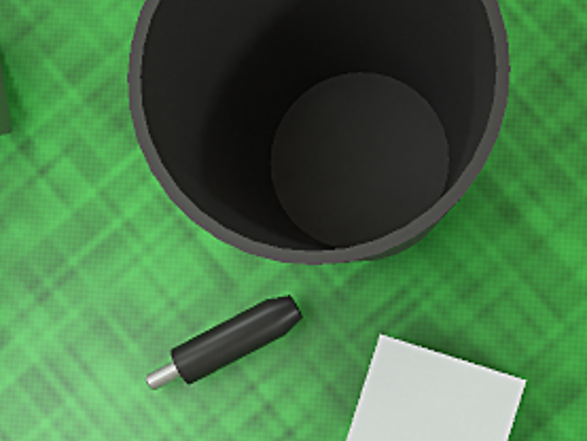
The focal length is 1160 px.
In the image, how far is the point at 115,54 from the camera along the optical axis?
375 millimetres

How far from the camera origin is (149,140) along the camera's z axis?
0.27 m

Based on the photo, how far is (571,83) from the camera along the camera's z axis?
0.35 meters

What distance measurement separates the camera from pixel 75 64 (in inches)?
14.83

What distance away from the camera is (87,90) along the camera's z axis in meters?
0.38

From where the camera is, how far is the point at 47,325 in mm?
365

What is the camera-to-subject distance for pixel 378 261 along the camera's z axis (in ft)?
1.15

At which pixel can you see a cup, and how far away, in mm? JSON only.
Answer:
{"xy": [318, 75], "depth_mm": 354}

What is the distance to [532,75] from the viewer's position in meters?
0.35

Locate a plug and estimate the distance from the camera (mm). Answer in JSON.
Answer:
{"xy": [227, 342], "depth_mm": 343}
